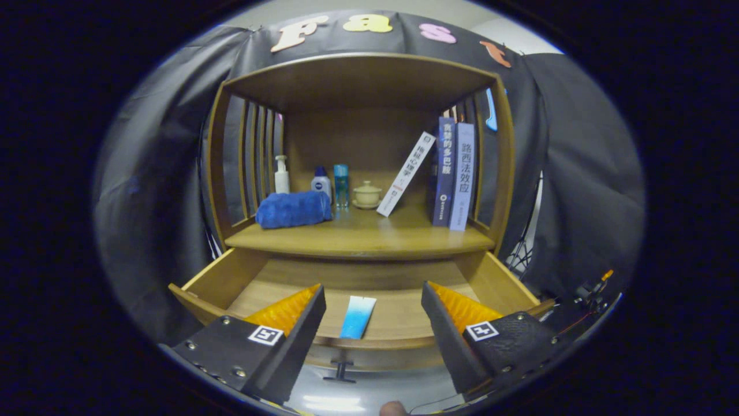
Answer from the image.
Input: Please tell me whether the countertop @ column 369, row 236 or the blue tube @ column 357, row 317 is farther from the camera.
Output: the countertop
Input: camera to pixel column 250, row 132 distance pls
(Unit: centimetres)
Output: Maybe 36.7 cm.
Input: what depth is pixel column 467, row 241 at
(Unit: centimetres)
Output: Pixel column 467, row 241 sits about 32.5 cm away.
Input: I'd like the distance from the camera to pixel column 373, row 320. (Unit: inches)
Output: Its depth is about 10.9 in.
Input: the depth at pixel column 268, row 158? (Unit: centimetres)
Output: Depth: 47.8 cm.
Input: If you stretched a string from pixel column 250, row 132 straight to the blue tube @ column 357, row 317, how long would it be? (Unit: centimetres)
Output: About 53.9 cm.
